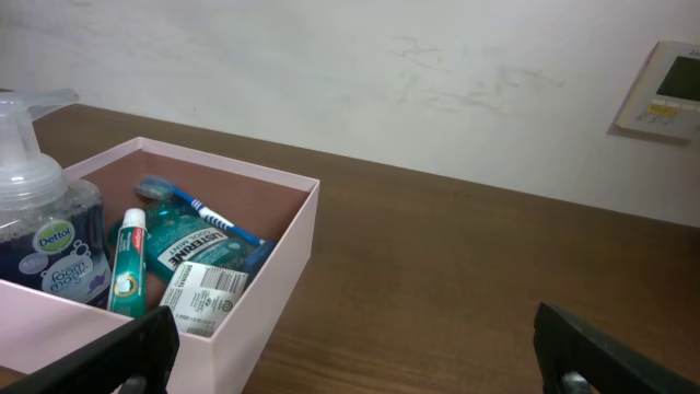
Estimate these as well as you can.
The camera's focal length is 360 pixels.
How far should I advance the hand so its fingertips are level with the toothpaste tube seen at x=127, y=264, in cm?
About 16.0 centimeters
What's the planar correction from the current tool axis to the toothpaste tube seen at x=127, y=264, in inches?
6.9 inches to the left; 3.7 inches down
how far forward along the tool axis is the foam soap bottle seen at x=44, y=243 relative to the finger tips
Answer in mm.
About 119 millimeters
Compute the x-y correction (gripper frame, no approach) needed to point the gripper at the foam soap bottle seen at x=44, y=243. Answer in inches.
7.7 inches to the left; 2.0 inches down
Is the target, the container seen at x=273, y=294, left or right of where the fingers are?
Left
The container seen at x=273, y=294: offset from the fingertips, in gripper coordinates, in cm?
5.6 centimeters to the left; 11.0 centimeters down; 14.2 centimeters forward
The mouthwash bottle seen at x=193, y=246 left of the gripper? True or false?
True
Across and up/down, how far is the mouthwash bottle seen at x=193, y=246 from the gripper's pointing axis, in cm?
13.7 centimeters to the left; 9.9 centimeters down
